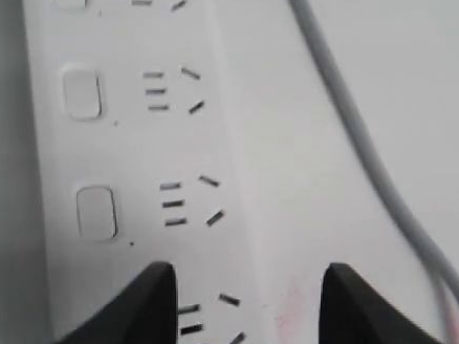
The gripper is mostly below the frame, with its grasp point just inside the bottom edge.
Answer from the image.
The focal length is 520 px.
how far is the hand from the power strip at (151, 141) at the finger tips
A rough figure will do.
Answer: 3 inches.
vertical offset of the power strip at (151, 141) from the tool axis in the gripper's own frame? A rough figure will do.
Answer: 1 inch up.
